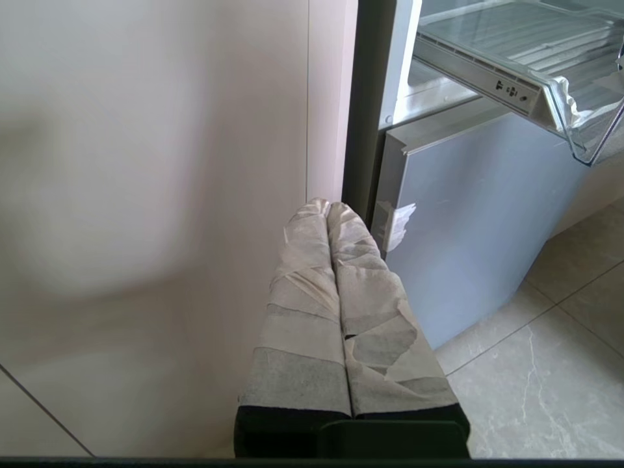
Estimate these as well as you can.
The z-distance from the camera to the point at 195,43 is 0.41 m.
The z-distance from the camera to the point at 528,129 is 0.71 m.
The z-distance from the camera to the point at 544,275 is 1.44 m.
The z-distance from the camera to the point at 133,376 is 0.69 m.
